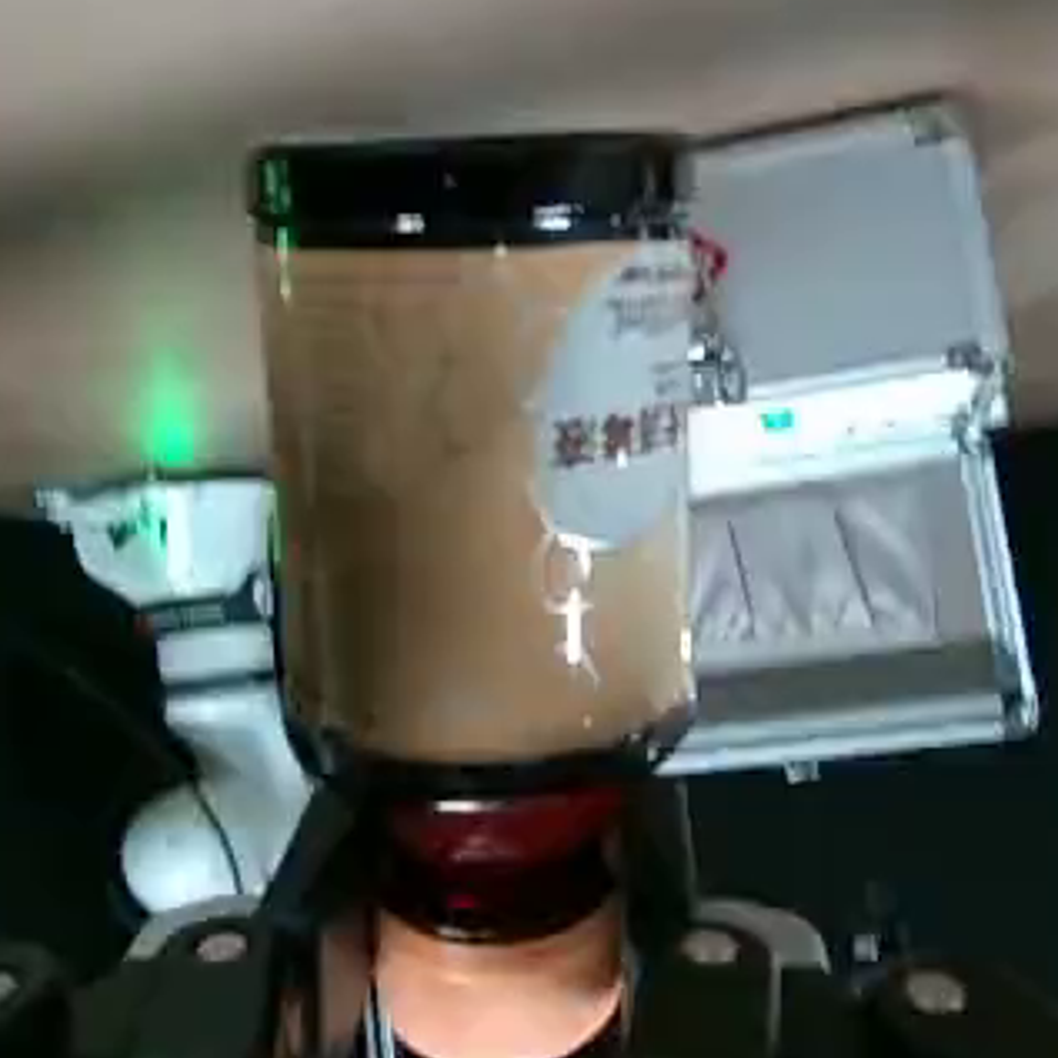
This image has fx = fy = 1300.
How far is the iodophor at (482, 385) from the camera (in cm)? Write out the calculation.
Actual size ≈ 5.5 cm
Edges: (469, 139), (504, 762)
Apparent size = √((504 - 469)² + (762 - 139)²) = 624 px
Distance from the camera = focal length · actual size / apparent size = 1300 · 5.5 / 624 = 11.5 cm
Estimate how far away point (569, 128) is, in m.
0.535
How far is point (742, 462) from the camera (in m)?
0.707
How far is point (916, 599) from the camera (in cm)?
70.4
